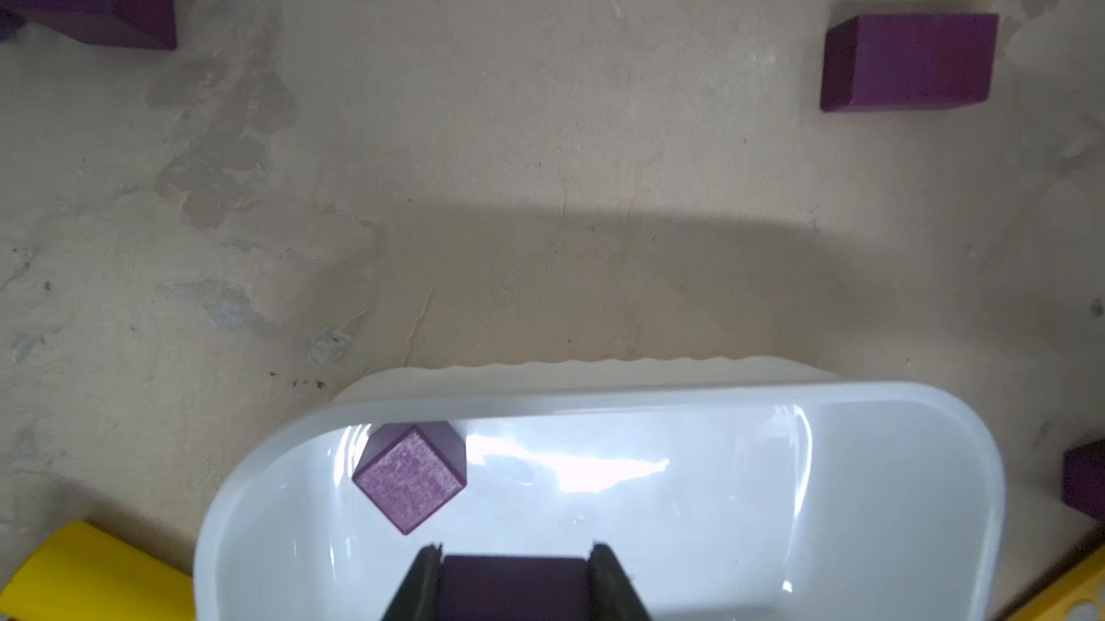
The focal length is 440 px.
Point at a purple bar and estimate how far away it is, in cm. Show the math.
Position in the image: (900, 62)
Endpoints: (824, 63), (993, 61)
Span in pixels = sqrt((993 - 824)^2 + (63 - 61)^2) = 169 px
Real span: about 6.2 cm
Depth = focal length * real span / span in pixels = 440 * 6.2 / 169 = 16.1 cm
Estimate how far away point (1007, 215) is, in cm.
19.8
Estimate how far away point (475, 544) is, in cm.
19.6
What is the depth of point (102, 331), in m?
0.164
